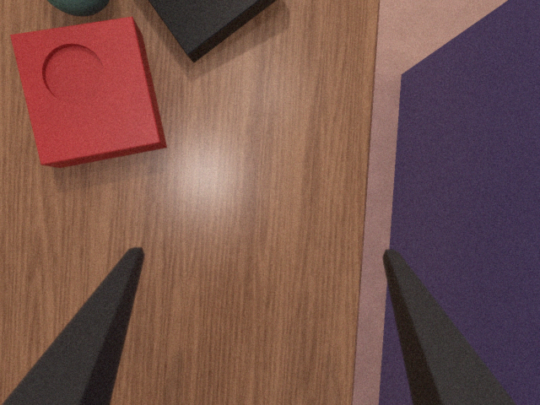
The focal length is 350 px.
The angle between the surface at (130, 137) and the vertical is 90 degrees.
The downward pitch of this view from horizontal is 83 degrees.
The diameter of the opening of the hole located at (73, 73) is 3.2cm.
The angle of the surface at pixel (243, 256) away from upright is 90 degrees.
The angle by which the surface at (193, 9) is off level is 10 degrees.
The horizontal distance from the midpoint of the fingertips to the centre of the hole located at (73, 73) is 12.8cm.
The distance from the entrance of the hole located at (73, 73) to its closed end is 0.4cm.
